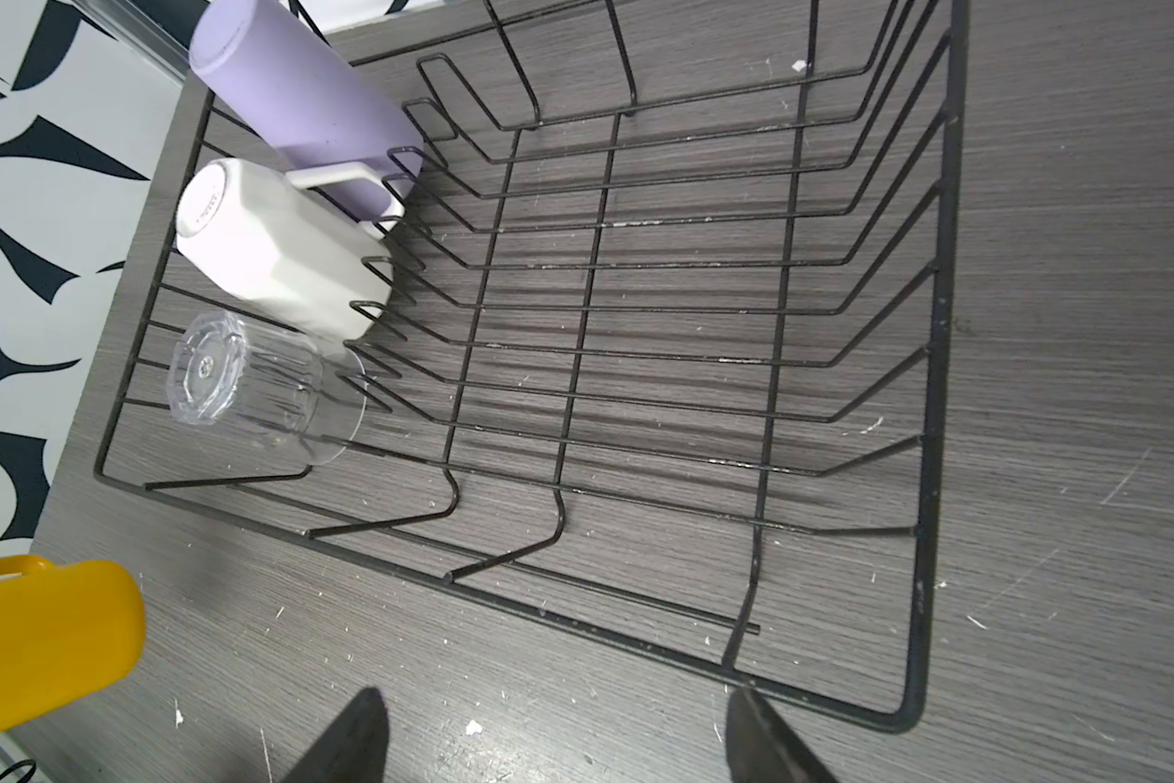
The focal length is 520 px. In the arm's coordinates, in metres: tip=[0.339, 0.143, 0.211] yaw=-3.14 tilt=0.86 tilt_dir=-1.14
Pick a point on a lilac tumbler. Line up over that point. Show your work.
Lilac tumbler: at (310, 105)
Going straight down, the gripper lands at: (678, 659)
Gap right in the image ≈ -0.203 m
Gap up in the image ≈ 0.277 m
Image right, in the arm's axes = (cos(yaw), sin(yaw)) = (cos(-3.14), sin(-3.14)) = (-1.000, -0.002)
Image up, in the arm's axes = (-sin(yaw), cos(yaw)) = (0.002, -1.000)
Move = gap right × image right + gap up × image up = -0.203 × (-1.000, -0.002) + 0.277 × (0.002, -1.000) = (0.204, -0.277) m
Goal = tip + move = (0.339, 0.143) + (0.204, -0.277) = (0.543, -0.134) m
Length of the move = √(0.204² + (-0.277)²) = 0.344 m
Lined up before moving (within 0.02 m)? 0.344 ≥ 0.02, so no
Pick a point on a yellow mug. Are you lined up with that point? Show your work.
Yellow mug: at (36, 637)
Going straight down, the gripper lands at: (678, 659)
Gap right in the image ≈ -0.351 m
Gap up in the image ≈ -0.008 m (measured parallel to the ground, though from here the point appears above the landing spot)
Image right, in the arm's axes = (cos(yaw), sin(yaw)) = (cos(-3.14), sin(-3.14)) = (-1.000, -0.002)
Image up, in the arm's axes = (-sin(yaw), cos(yaw)) = (0.002, -1.000)
Move = gap right × image right + gap up × image up = -0.351 × (-1.000, -0.002) + (-0.008) × (0.002, -1.000) = (0.351, 0.009) m
Goal = tip + move = (0.339, 0.143) + (0.351, 0.009) = (0.690, 0.152) m
Length of the move = √(0.351² + 0.009²) = 0.351 m
Lined up (within 0.02 m)? 0.351 ≥ 0.02, so no
